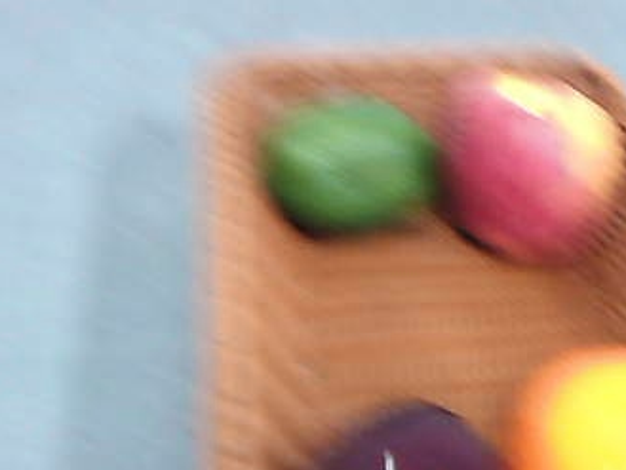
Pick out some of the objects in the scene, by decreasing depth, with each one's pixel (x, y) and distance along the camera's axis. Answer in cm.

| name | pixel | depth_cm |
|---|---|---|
| green avocado | [347, 164] | 36.3 |
| pink object | [533, 170] | 35.1 |

